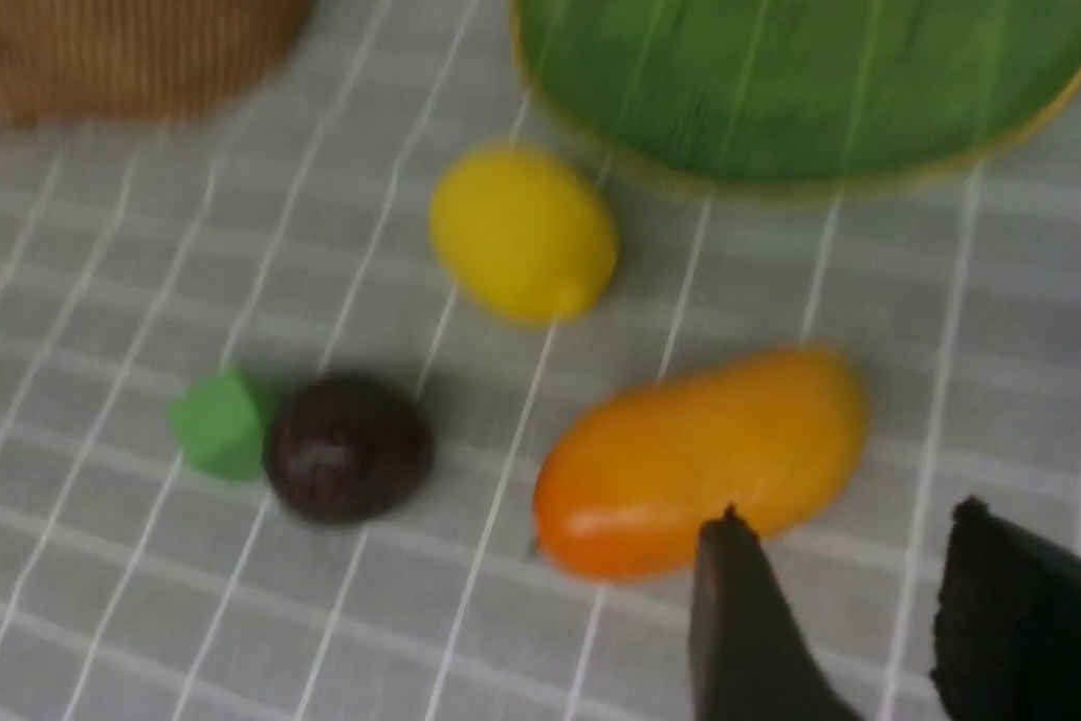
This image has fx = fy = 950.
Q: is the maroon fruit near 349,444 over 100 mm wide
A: No.
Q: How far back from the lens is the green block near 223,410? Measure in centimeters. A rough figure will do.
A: That's 38 cm.
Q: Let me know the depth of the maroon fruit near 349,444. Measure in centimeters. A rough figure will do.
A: 33 cm from the camera.
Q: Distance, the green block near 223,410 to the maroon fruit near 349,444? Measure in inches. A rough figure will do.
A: Roughly 3 in in a straight line.
